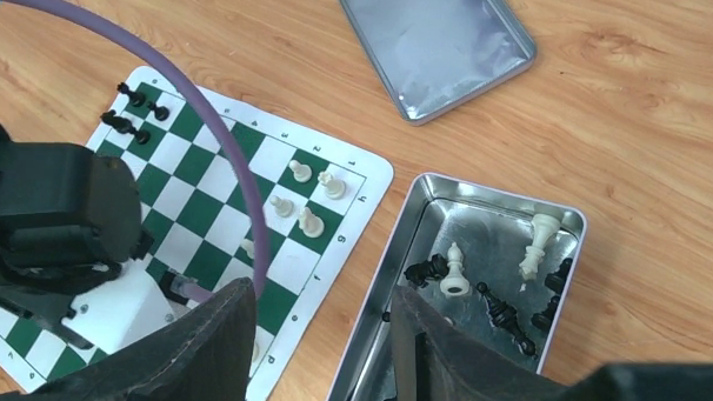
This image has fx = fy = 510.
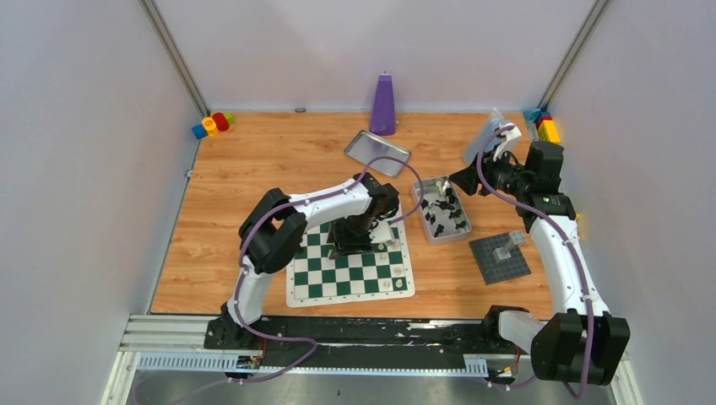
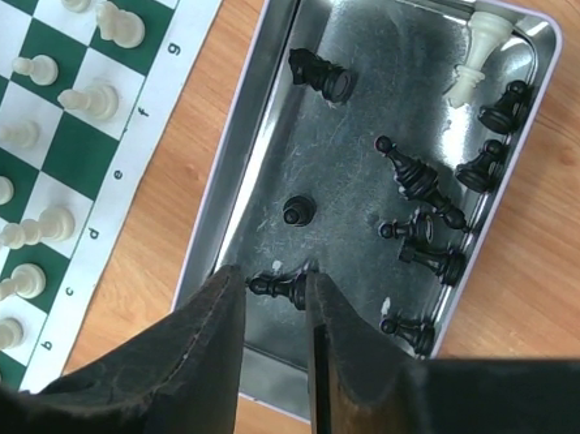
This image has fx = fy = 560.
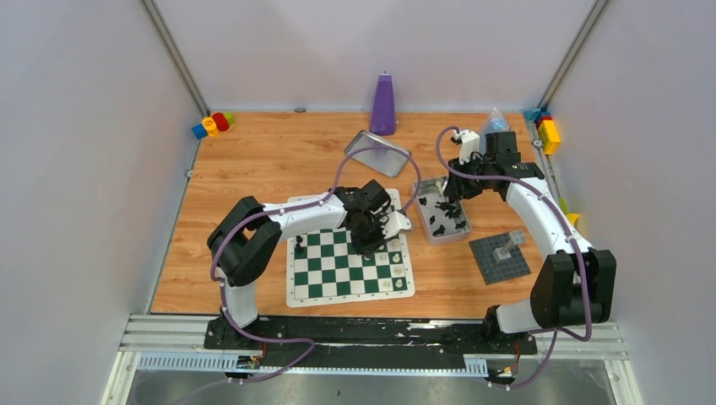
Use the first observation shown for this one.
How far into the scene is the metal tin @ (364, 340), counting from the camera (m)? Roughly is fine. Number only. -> 0.35
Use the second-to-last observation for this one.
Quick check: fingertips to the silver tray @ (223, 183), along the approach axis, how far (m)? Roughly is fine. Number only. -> 0.09
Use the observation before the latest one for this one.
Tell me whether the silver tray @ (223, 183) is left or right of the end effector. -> left
